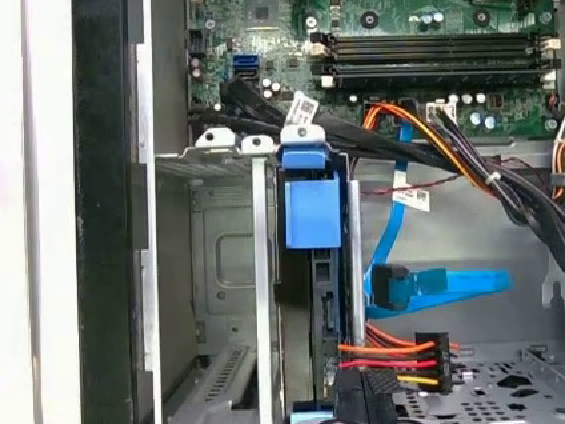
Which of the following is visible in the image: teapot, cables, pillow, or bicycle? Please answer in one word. Cables
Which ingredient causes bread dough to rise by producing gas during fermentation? Yeast causes bread dough to rise by producing carbon dioxide during fermentation.
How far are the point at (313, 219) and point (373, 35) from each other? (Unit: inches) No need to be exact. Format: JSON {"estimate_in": 7}
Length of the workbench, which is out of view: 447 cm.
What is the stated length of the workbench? The stated length of the workbench is 447 cm.
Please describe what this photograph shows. The photograph shows the inside of an open computer case, with a green circuit board at the top, metal drive bays, blue plastic parts and bundles of coloured cables.
